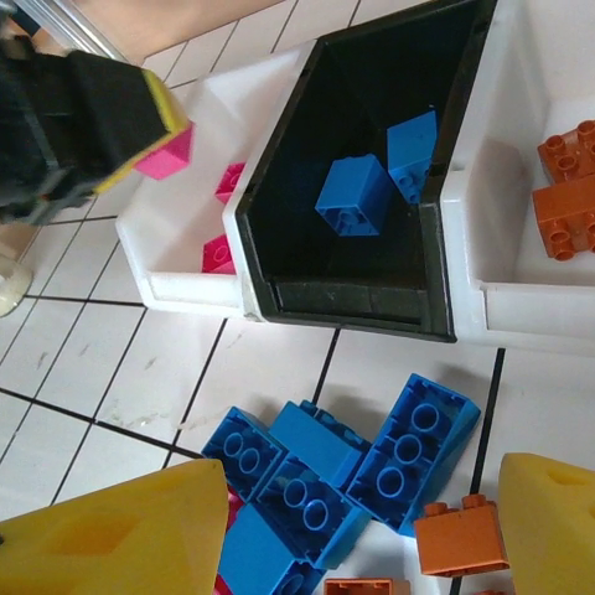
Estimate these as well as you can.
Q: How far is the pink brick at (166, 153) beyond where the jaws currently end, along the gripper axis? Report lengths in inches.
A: 8.7 inches
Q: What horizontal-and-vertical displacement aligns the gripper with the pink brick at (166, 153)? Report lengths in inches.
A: 4.2 inches to the left / 1.0 inches up
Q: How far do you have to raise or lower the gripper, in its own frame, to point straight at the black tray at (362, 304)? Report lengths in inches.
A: 1.5 inches down
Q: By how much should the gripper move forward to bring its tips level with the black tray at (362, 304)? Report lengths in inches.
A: 6.0 inches
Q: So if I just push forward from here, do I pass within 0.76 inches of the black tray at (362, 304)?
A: No
